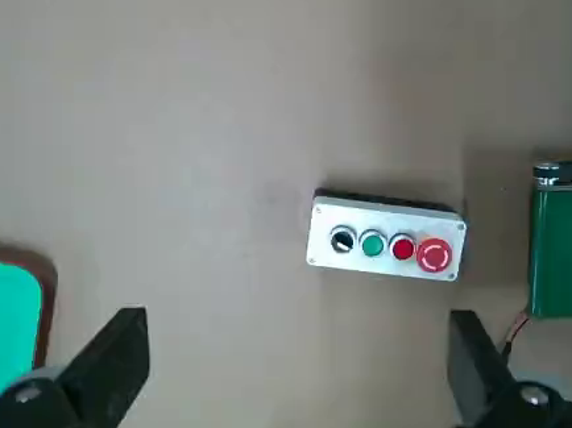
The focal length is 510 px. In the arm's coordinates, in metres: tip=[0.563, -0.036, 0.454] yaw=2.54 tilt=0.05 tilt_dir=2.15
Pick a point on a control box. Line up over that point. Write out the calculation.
Control box: at (385, 241)
Spot straight below the gripper: (310, 139)
Error right in the image ≈ 0.080 m
Error up in the image ≈ -0.104 m
Image right, in the arm's axes = (cos(yaw), sin(yaw)) = (cos(2.54), sin(2.54)) = (-0.824, 0.566)
Image up, in the arm's axes = (-sin(yaw), cos(yaw)) = (-0.566, -0.824)
Move = error right × image right + error up × image up = 0.080 × (-0.824, 0.566) + (-0.104) × (-0.566, -0.824) = (-0.007, 0.131) m
Target = tip + move = (0.563, -0.036) + (-0.007, 0.131) = (0.556, 0.095) m
Length of the move = √((-0.007)² + 0.131²) = 0.131 m
Lined up already (within 0.02 m)? 0.131 ≥ 0.02, so no
